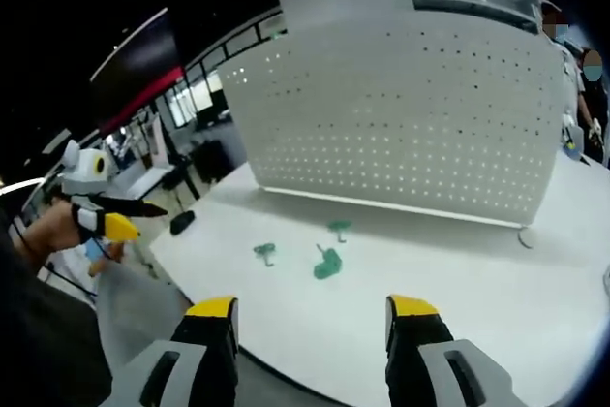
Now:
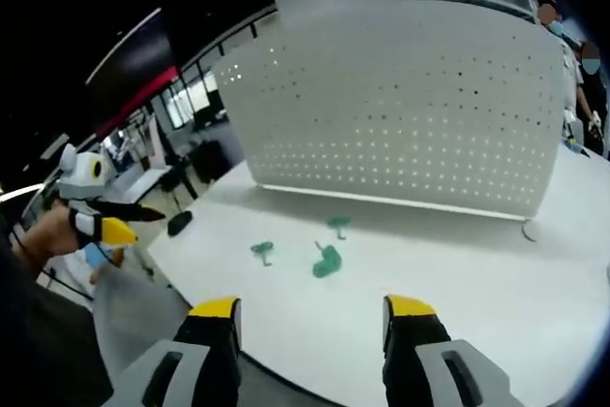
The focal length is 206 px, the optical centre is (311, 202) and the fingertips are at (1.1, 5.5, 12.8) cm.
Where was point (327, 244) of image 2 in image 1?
[328, 247]
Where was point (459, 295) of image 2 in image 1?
[456, 298]
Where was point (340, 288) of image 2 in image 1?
[341, 289]
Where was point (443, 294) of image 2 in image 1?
[443, 296]
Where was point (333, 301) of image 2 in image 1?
[334, 302]
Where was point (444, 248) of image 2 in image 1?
[442, 253]
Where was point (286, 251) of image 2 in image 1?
[287, 252]
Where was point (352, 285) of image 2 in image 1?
[353, 287]
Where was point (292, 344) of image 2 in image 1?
[294, 343]
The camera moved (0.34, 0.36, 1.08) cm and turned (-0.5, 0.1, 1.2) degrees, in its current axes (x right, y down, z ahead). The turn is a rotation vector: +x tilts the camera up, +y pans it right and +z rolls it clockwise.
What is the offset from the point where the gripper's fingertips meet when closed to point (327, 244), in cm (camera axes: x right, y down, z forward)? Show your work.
In image 1: (328, 247)
Lens distortion: small
Corrected for the turn = (328, 247) rotated by (0.5, -0.1, -1.2) degrees = (329, 245)
Shift in x = 329 - 327 = 2 px, too small to triangulate
Depth by eye: about 35.9 cm
Right of the camera = (x - centre x) * depth / focal length = (327 - 311) * 35.9 / 206 = 2.8 cm
Down from the camera = (y - centre y) * depth / focal length = (244 - 202) * 35.9 / 206 = 7.3 cm
From the fingertips = (right, down, depth) - fingertips = (2.8, 7.3, 35.9) - (1.1, 5.5, 12.8) = (1.7, 1.8, 23.1) cm
If I closed now, would that point be between the fingertips? no
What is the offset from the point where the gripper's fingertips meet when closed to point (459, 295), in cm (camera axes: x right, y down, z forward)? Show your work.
In image 1: (456, 298)
Lens distortion: too large to triangulate
Depth by eye: about 21.3 cm
Right of the camera: about 20.9 cm
Down from the camera: about 13.0 cm
From the fingertips = (right, down, depth) - fingertips = (20.9, 13.0, 21.3) - (1.1, 5.5, 12.8) = (19.8, 7.5, 8.5) cm
If I closed now, would that point be between the fingertips? no
